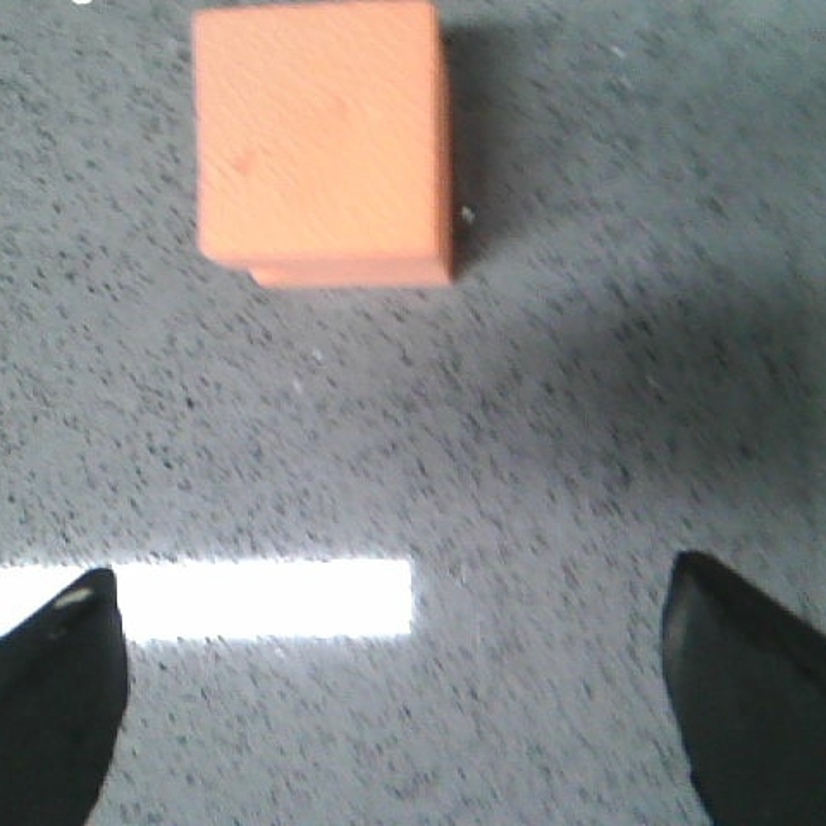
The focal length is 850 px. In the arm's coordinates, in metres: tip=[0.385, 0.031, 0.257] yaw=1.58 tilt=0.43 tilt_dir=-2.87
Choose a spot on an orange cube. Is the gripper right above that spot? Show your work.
Orange cube: at (319, 95)
Where the gripper would land: (468, 520)
Gap right in the image: about -0.029 m
Gap up in the image: about 0.109 m
Image right, in the arm's axes = (cos(yaw), sin(yaw)) = (cos(1.58), sin(1.58)) = (-0.009, 1.000)
Image up, in the arm's axes = (-sin(yaw), cos(yaw)) = (-1.000, -0.009)
Move = gap right * image right + gap up * image up = -0.029 * (-0.009, 1.000) + 0.109 * (-1.000, -0.009) = (-0.109, -0.030) m
Goal = tip + move = (0.385, 0.031) + (-0.109, -0.030) = (0.276, 0.001) m
Distance to move = sqrt((-0.109)^2 + (-0.030)^2) = 0.113 m
Lined up (within 0.02 m)? 0.113 >= 0.02, so no
